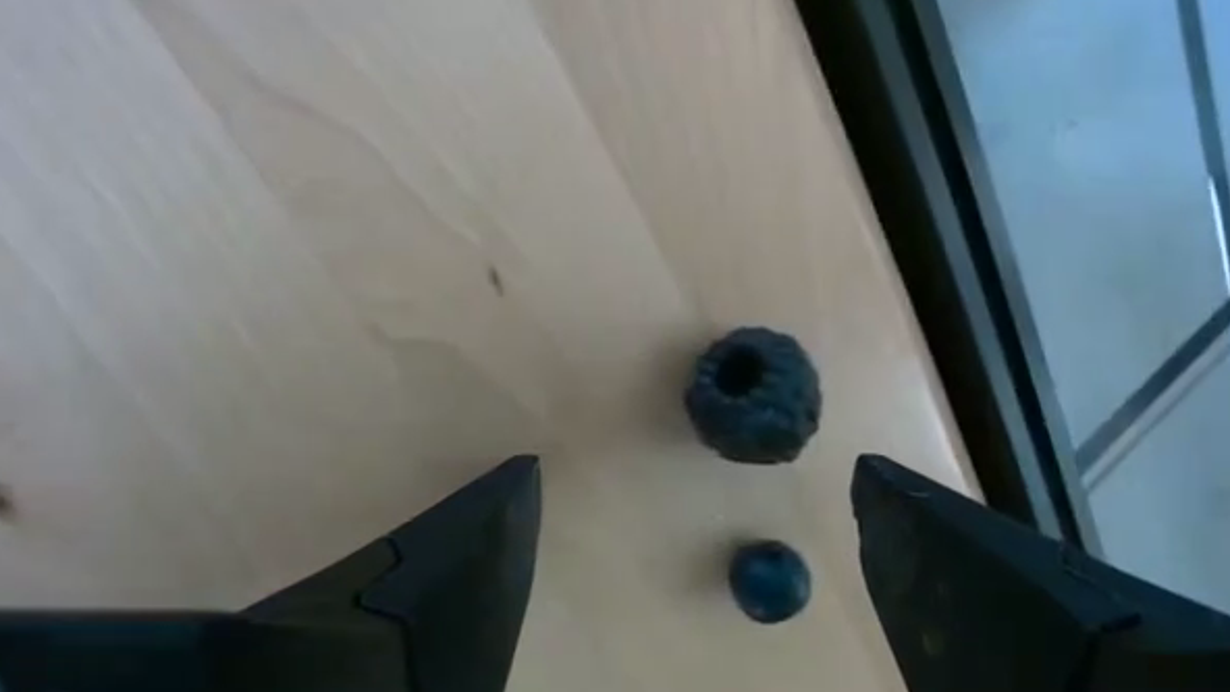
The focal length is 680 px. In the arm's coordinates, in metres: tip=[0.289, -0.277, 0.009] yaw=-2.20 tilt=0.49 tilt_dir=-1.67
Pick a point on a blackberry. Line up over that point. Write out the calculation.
Blackberry: pixel (753, 395)
Spot straight below the gripper: (652, 473)
Error right in the picture ≈ 0.013 m
Error up in the picture ≈ 0.014 m
Picture right, in the arm's axes = (cos(yaw), sin(yaw)) = (cos(-2.20), sin(-2.20)) = (-0.589, -0.808)
Picture up, in the arm's axes = (-sin(yaw), cos(yaw)) = (0.808, -0.589)
Move = error right × picture right + error up × picture up = 0.013 × (-0.589, -0.808) + 0.014 × (0.808, -0.589) = (0.004, -0.019) m
Target = tip + move = (0.289, -0.277) + (0.004, -0.019) = (0.293, -0.296) m
Length of the move = √(0.004² + (-0.019)²) = 0.019 m
Lined up to begin with (within 0.02 m)? 0.019 < 0.02, so yes
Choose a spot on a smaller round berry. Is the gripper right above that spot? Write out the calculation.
Smaller round berry: pixel (769, 582)
Spot straight below the gripper: (652, 473)
Error right in the picture ≈ 0.023 m
Error up in the picture ≈ -0.023 m
Picture right, in the arm's axes = (cos(yaw), sin(yaw)) = (cos(-2.20), sin(-2.20)) = (-0.589, -0.808)
Picture up, in the arm's axes = (-sin(yaw), cos(yaw)) = (0.808, -0.589)
Move = error right × picture right + error up × picture up = 0.023 × (-0.589, -0.808) + (-0.023) × (0.808, -0.589) = (-0.032, -0.005) m
Target = tip + move = (0.289, -0.277) + (-0.032, -0.005) = (0.257, -0.282) m
Length of the move = √((-0.032)² + (-0.005)²) = 0.032 m
Lined up (within 0.02 m)? 0.032 ≥ 0.02, so no
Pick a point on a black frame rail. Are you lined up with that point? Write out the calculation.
Black frame rail: pixel (925, 260)
Spot straight below the gripper: (652, 473)
Error right in the picture ≈ 0.065 m
Error up in the picture ≈ 0.038 m
Picture right, in the arm's axes = (cos(yaw), sin(yaw)) = (cos(-2.20), sin(-2.20)) = (-0.589, -0.808)
Picture up, in the arm's axes = (-sin(yaw), cos(yaw)) = (0.808, -0.589)
Move = error right × picture right + error up × picture up = 0.065 × (-0.589, -0.808) + 0.038 × (0.808, -0.589) = (-0.008, -0.075) m
Target = tip + move = (0.289, -0.277) + (-0.008, -0.075) = (0.281, -0.352) m
Length of the move = √((-0.008)² + (-0.075)²) = 0.075 m
Lined up (within 0.02 m)? 0.075 ≥ 0.02, so no
